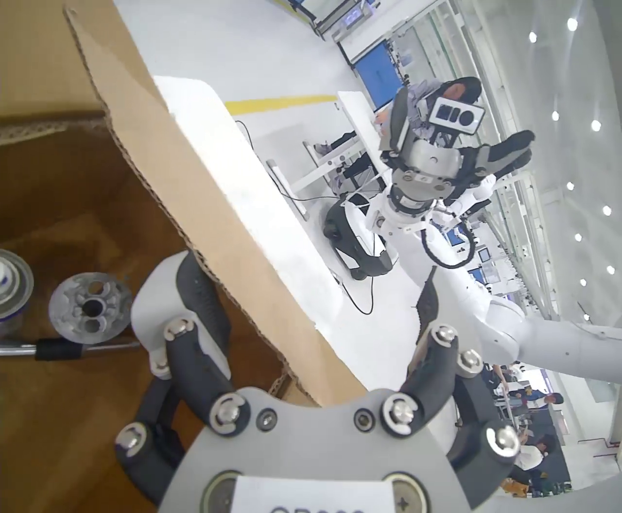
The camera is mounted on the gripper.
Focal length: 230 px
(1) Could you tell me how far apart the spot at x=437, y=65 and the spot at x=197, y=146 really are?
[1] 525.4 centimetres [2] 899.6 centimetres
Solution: [2] 899.6 centimetres
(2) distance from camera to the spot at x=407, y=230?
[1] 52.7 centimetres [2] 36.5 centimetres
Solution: [2] 36.5 centimetres
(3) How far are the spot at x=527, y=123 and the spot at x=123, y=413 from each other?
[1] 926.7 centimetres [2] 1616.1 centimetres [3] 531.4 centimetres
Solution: [1] 926.7 centimetres
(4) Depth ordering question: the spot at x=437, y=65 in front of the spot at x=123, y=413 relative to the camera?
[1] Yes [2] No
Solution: [2] No
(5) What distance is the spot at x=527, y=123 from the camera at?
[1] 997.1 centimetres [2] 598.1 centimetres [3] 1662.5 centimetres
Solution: [2] 598.1 centimetres
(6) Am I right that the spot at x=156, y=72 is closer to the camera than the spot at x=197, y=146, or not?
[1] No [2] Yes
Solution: [1] No
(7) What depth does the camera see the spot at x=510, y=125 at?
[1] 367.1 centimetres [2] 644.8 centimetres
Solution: [2] 644.8 centimetres
